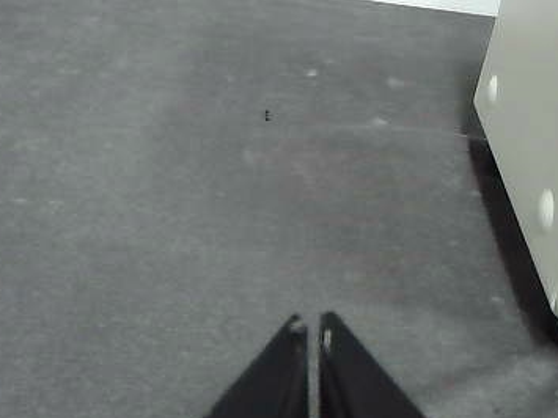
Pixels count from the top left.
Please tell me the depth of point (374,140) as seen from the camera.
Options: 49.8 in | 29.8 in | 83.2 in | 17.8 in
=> 17.8 in
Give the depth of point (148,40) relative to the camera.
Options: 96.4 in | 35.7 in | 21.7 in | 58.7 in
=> 21.7 in
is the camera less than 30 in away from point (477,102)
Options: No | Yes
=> Yes
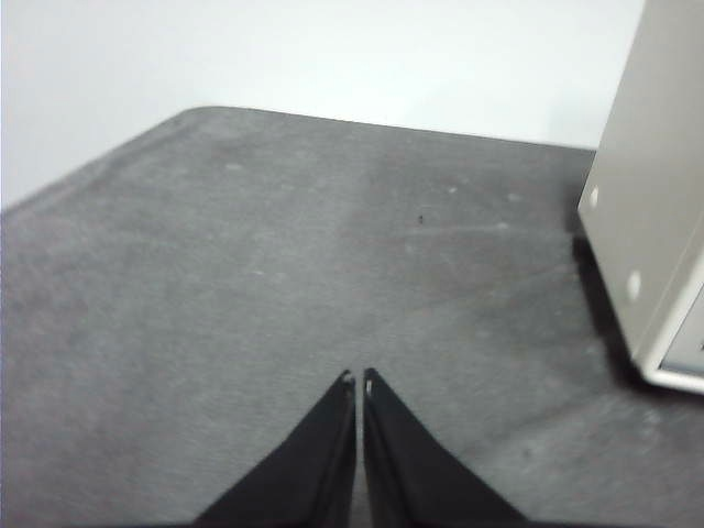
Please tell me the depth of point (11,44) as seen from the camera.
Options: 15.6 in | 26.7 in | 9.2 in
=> 26.7 in
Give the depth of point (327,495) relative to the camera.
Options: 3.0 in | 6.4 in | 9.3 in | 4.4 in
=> 3.0 in
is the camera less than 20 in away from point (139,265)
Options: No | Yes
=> Yes
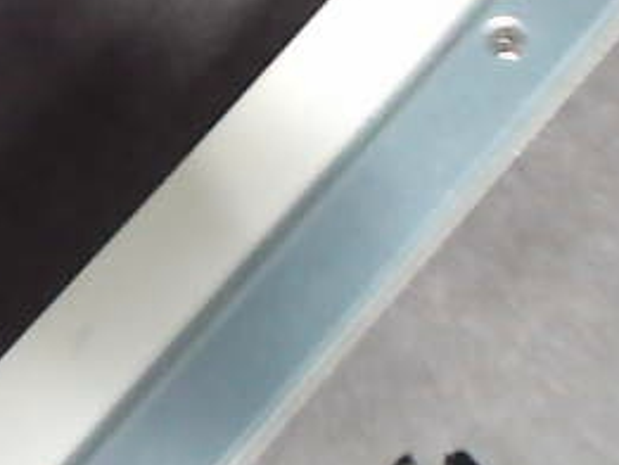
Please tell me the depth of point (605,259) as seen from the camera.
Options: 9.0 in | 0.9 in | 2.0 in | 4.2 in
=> 9.0 in
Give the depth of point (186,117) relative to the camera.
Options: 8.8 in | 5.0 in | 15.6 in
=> 8.8 in
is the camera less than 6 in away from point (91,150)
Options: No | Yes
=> No
